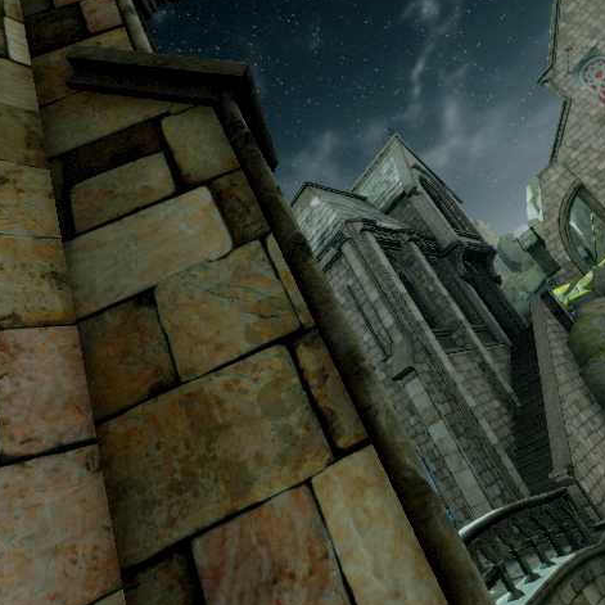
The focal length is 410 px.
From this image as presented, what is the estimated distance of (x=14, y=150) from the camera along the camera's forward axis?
2.06 metres

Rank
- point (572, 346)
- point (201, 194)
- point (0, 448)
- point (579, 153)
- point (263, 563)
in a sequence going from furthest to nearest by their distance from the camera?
point (579, 153), point (572, 346), point (201, 194), point (0, 448), point (263, 563)

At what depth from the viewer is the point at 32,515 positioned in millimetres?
1287

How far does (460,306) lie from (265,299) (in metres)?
19.8

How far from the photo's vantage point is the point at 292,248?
162 centimetres

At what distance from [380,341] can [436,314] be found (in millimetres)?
3163

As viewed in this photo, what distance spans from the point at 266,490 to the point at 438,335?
15953 mm

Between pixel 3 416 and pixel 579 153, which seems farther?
pixel 579 153

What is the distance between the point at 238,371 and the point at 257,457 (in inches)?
11.9

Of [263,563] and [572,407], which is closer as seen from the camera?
[263,563]

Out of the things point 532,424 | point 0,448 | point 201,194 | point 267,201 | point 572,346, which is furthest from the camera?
point 572,346

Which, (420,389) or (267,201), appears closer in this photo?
(267,201)

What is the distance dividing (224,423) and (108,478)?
15.8 inches

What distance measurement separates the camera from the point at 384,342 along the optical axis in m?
15.9

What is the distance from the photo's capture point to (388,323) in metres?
15.1

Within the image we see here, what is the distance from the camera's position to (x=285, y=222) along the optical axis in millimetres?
1675

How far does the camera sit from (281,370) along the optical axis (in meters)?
1.47

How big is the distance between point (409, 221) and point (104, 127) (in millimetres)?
22075

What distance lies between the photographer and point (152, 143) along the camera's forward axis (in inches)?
81.5

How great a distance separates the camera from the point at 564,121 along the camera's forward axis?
944 inches

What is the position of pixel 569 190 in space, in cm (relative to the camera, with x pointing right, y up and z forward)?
(1664, 696, 2380)

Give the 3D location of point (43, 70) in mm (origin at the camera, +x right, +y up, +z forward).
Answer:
(-1459, 1327, 2465)

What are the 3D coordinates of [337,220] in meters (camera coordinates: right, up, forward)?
(1.61, 3.66, 18.02)
